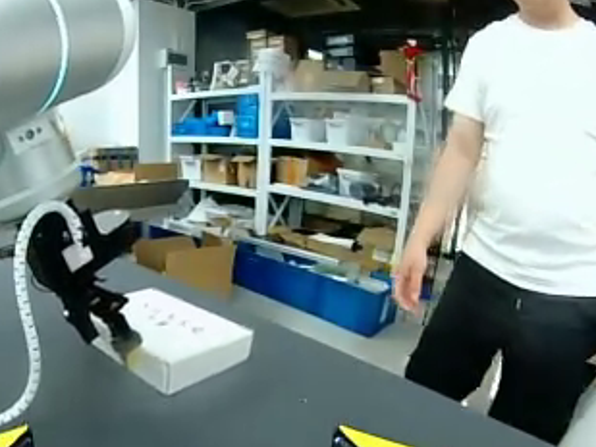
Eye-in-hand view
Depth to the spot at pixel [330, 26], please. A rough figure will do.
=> 14 feet
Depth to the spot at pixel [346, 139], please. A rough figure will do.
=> 9 feet
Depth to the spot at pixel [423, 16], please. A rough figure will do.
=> 12 feet
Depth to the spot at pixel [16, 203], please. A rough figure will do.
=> 1 foot
